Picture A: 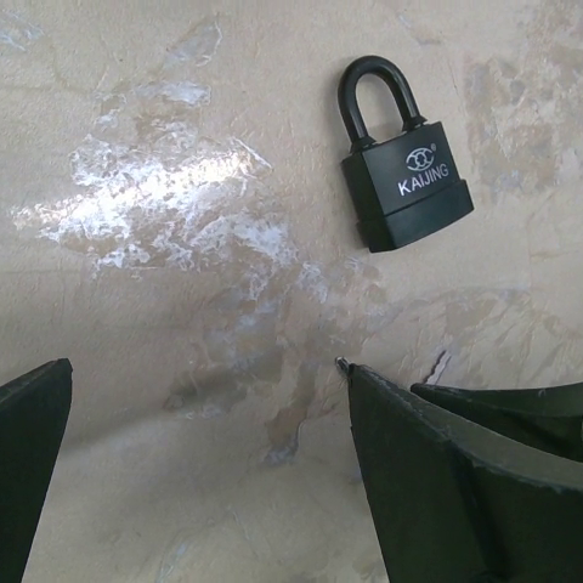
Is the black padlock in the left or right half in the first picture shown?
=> right
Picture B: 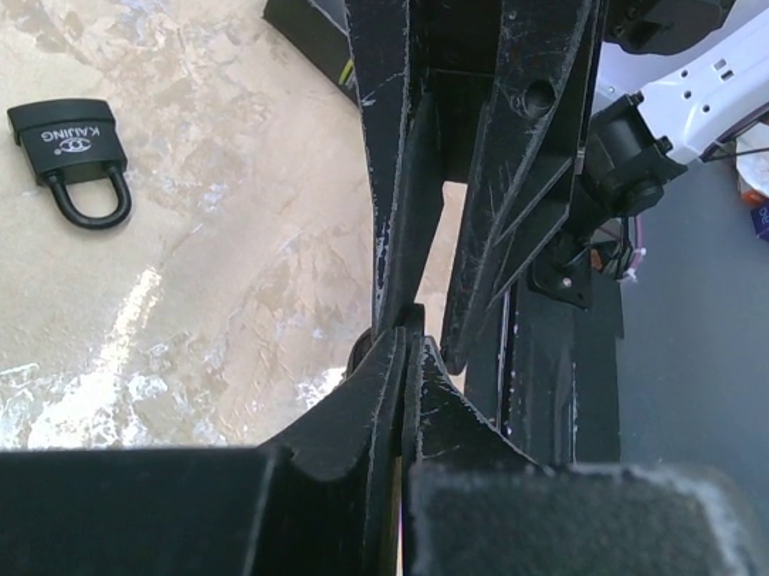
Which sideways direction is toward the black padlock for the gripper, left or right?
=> left
